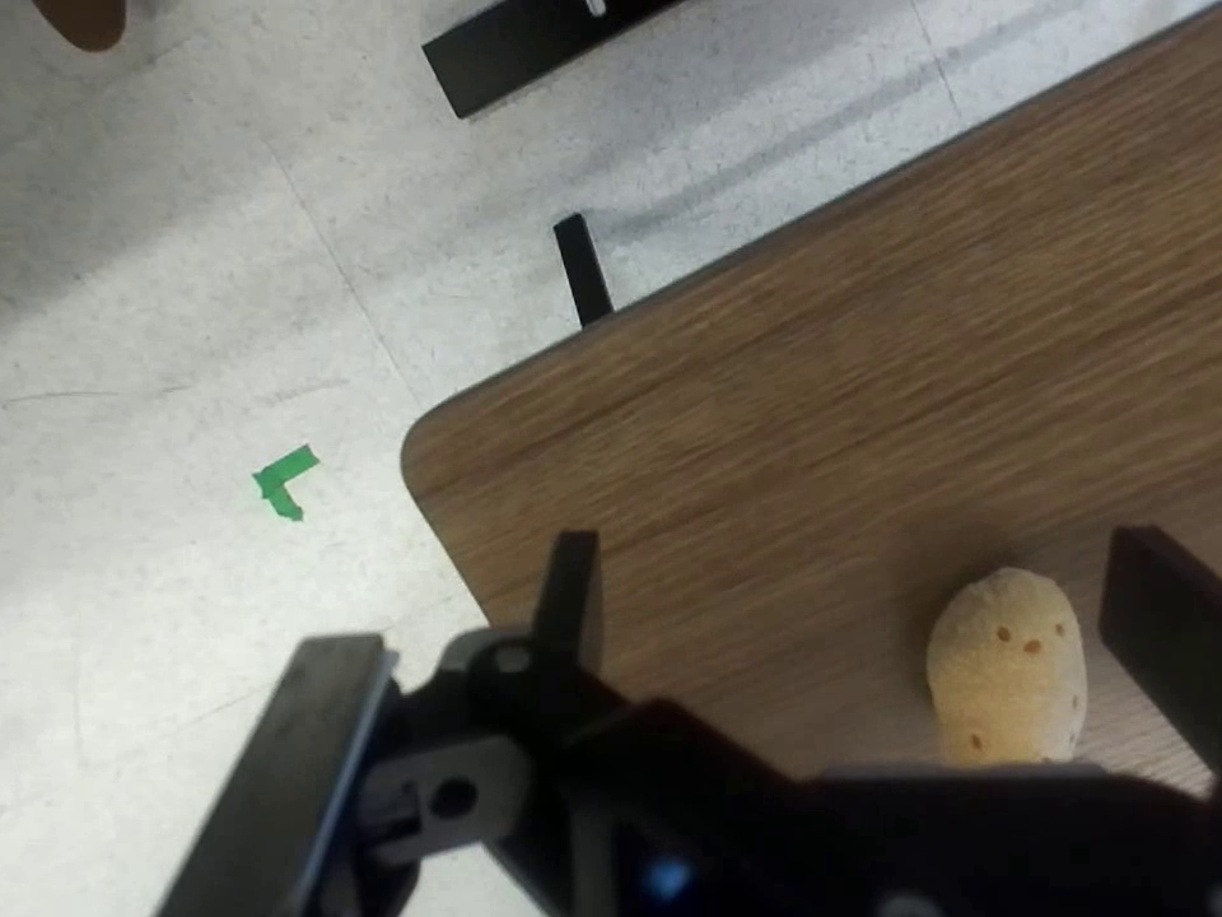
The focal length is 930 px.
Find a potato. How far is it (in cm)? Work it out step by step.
Location: (1008, 670)
Opposite edges: (925, 672), (1086, 660)
Size in the image = √((1086 − 925)² + (672 − 660)²) = 161 px
True size ≈ 4.1 cm
Distance from the camera = focal length × true size ÷ size in the image = 930 × 4.1 ÷ 161 = 23.7 cm
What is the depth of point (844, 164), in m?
0.930
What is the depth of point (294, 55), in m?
0.907
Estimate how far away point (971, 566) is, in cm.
26.6
